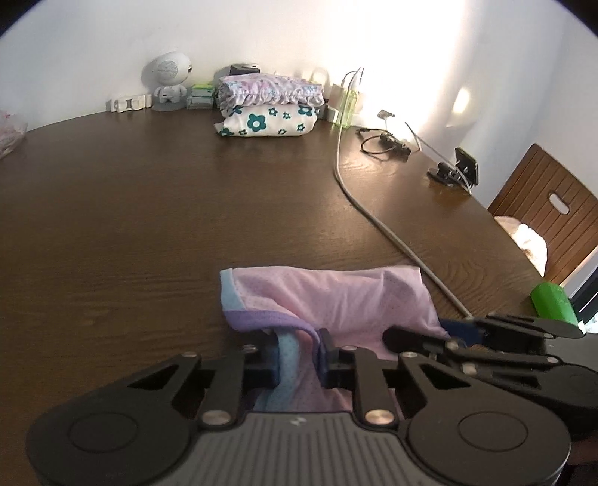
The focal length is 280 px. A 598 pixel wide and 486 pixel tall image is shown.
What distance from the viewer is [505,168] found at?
92.4cm

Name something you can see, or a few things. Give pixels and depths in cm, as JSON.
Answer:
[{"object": "pink garment", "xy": [329, 295], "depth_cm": 17.4}, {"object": "wooden table", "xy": [150, 209], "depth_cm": 23.7}]

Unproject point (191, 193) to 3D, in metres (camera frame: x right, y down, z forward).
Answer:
(-0.114, -0.080, 0.266)

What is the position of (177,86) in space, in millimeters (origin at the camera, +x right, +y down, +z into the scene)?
(-265, -396, 459)

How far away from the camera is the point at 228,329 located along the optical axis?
172mm

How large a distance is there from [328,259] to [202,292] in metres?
0.11

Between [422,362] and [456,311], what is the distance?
17.1 centimetres

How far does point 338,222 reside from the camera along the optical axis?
0.918 feet

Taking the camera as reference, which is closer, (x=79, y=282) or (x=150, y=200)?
(x=79, y=282)

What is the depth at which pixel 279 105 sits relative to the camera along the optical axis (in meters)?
0.39

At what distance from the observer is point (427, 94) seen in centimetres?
64.3

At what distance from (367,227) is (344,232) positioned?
1.28 inches

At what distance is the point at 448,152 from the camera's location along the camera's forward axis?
809 mm

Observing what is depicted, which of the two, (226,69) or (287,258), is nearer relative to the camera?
(287,258)

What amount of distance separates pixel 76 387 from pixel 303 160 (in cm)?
37.1

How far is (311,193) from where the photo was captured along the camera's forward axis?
1.020ft

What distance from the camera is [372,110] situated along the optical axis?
635 millimetres
